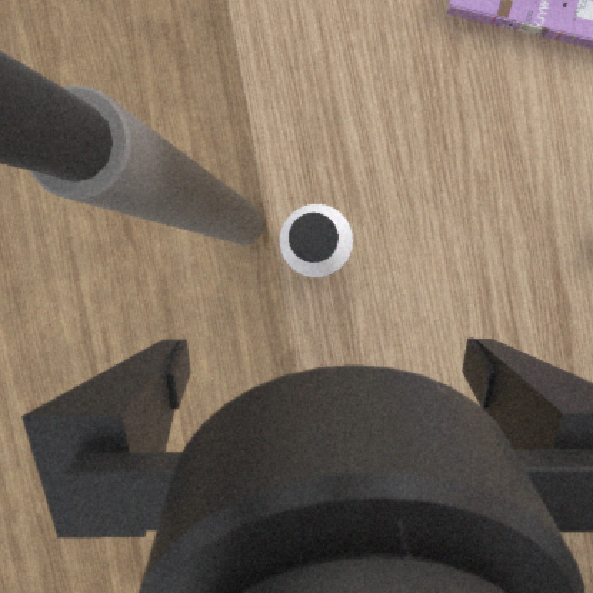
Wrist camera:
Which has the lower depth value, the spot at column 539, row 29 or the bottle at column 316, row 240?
the bottle at column 316, row 240

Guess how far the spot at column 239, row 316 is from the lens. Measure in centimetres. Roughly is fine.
106 centimetres

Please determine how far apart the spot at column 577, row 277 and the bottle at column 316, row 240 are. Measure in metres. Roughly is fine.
0.22 metres

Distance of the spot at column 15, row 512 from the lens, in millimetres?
1134 millimetres

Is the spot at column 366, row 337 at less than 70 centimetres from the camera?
yes

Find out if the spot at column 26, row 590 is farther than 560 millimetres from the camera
yes

